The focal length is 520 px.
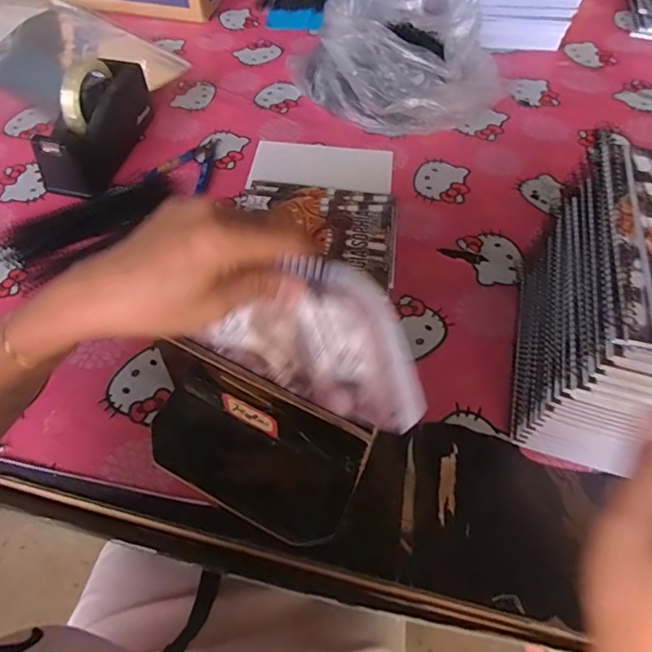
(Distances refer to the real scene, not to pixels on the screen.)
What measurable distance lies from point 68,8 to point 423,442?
1.08 m

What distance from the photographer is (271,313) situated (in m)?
0.36

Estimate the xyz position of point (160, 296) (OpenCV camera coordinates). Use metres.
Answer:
(-0.091, -0.017, 0.276)

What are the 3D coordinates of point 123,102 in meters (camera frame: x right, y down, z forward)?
(-0.289, -0.317, 0.680)

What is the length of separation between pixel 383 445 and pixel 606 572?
0.822ft

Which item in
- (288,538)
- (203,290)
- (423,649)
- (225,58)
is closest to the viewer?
(203,290)

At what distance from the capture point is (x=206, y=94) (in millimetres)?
812

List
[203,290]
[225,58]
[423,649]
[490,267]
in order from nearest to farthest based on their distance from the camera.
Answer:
[203,290], [490,267], [225,58], [423,649]

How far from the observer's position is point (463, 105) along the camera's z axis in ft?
2.27

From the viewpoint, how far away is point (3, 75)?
3.003 ft

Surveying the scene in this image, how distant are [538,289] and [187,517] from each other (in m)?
0.40

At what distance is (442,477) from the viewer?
50.8 centimetres

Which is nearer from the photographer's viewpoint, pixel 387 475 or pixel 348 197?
pixel 387 475

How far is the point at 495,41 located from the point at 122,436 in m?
0.86

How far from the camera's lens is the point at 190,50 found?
0.89 meters

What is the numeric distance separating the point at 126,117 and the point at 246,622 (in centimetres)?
64.8

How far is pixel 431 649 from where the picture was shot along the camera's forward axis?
4.047ft

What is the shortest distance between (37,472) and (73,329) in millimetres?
277

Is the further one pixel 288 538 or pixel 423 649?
pixel 423 649

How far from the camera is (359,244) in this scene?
0.63 meters

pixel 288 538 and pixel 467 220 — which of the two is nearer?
pixel 288 538

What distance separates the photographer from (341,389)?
38.5cm

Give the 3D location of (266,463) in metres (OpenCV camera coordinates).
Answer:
(-0.059, 0.123, 0.505)
